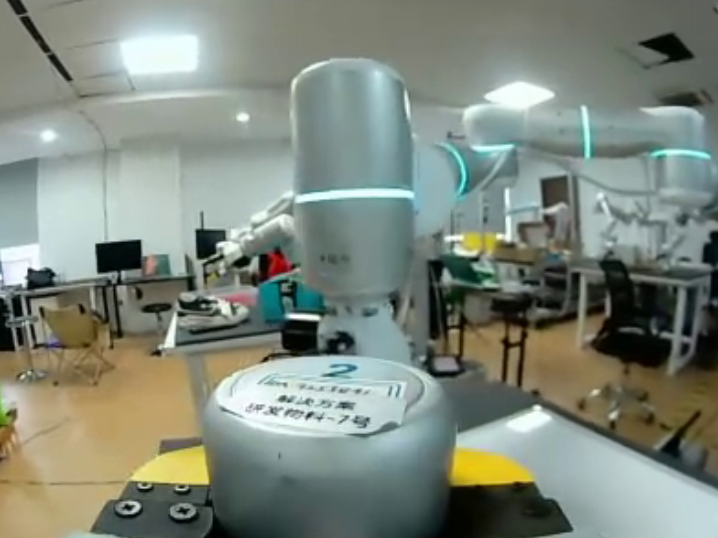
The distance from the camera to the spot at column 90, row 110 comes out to 293 centimetres.
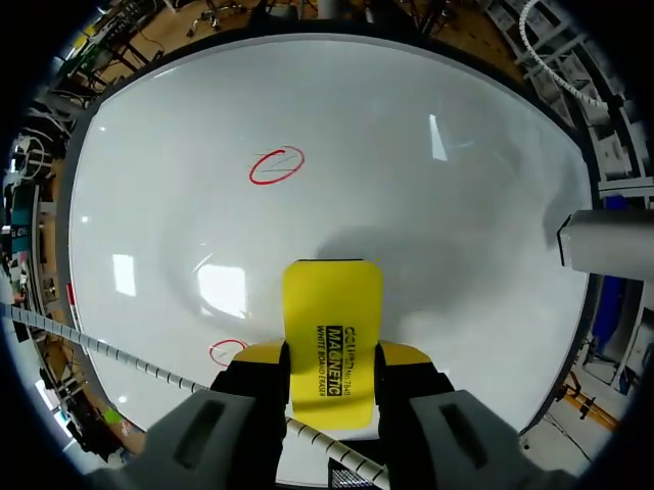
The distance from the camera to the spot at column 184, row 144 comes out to 14 centimetres.
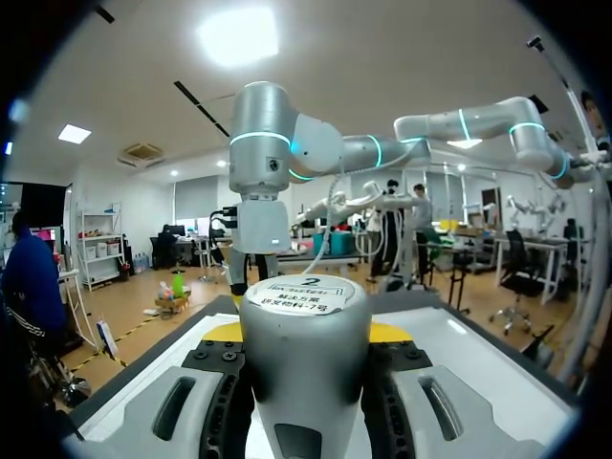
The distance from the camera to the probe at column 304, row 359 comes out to 6 centimetres.
